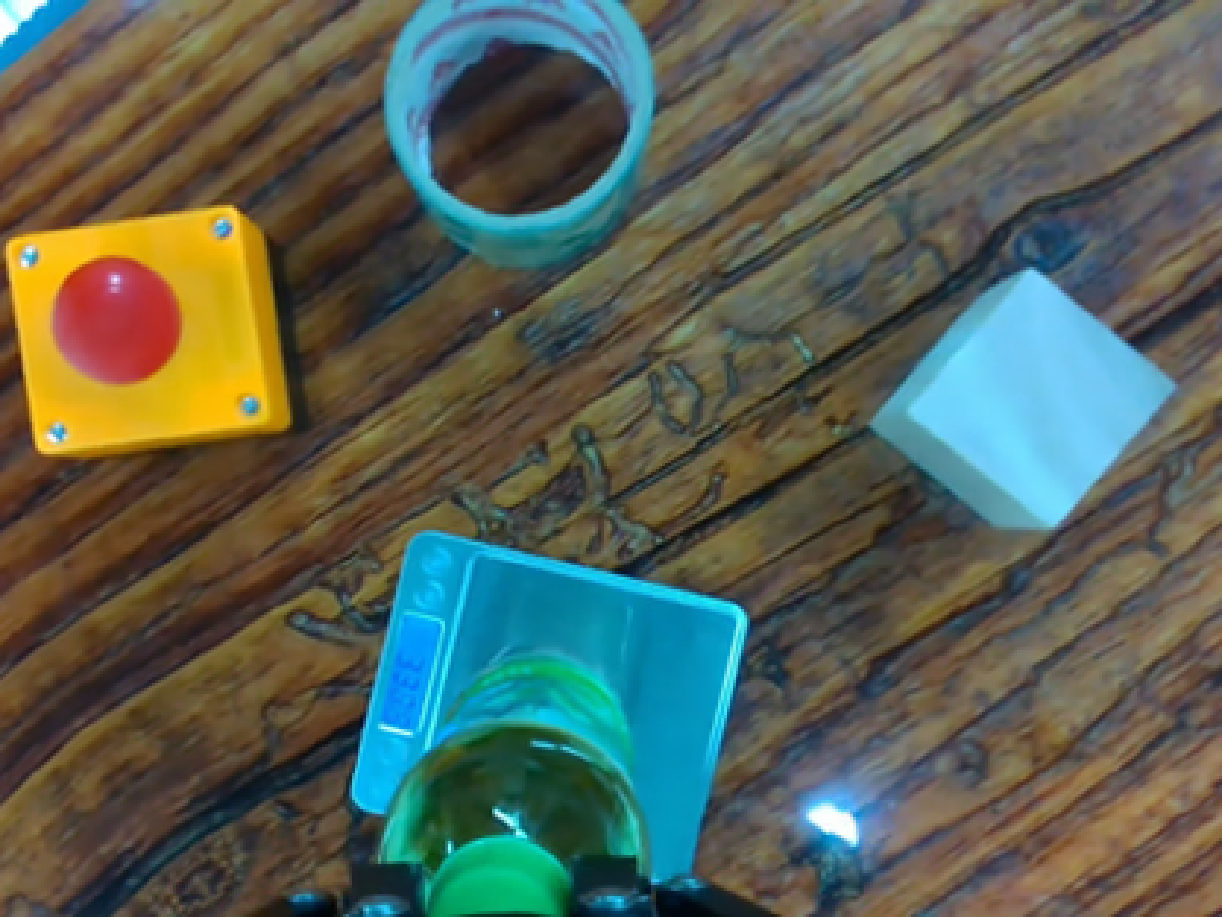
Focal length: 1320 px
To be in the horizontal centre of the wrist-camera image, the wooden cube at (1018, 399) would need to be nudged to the left.
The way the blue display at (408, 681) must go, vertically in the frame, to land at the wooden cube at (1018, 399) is up.
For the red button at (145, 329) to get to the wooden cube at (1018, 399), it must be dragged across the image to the right.
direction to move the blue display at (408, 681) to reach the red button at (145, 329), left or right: left
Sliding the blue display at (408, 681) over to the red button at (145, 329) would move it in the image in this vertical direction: up.
